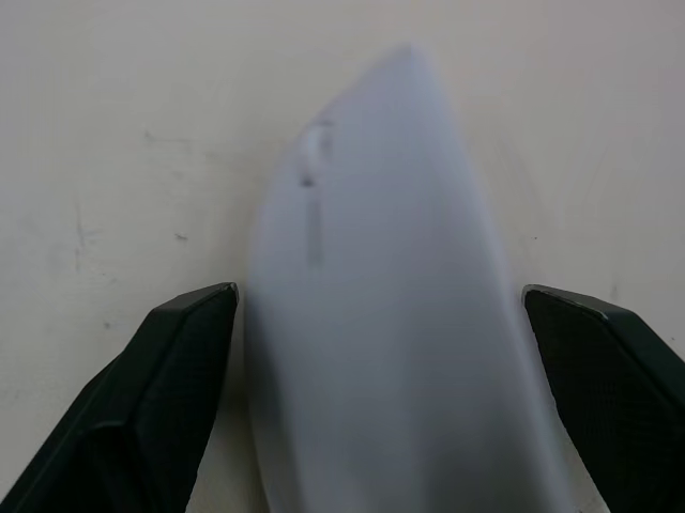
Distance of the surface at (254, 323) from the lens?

10.1 centimeters.

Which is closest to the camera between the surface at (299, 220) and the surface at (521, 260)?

The surface at (299, 220).

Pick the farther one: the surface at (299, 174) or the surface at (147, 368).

The surface at (299, 174).

